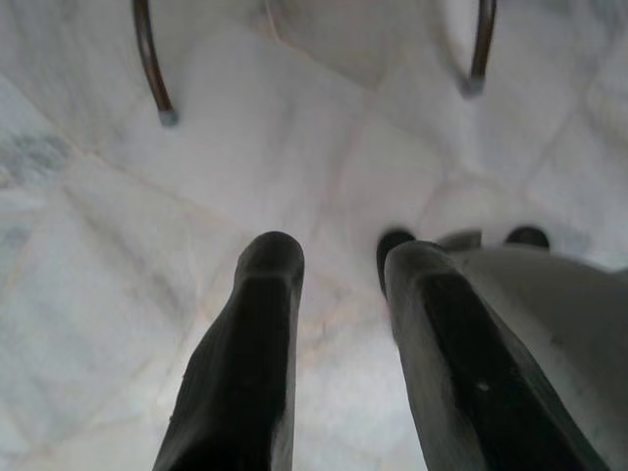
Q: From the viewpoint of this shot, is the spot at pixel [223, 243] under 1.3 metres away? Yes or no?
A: yes
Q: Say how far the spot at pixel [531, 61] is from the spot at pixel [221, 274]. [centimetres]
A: I'd say 55.9 centimetres.
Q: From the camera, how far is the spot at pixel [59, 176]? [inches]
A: It's 25.2 inches away.
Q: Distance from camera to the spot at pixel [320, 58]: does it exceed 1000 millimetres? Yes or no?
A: no
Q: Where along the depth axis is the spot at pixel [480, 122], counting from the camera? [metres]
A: It's roughly 0.604 metres from the lens.
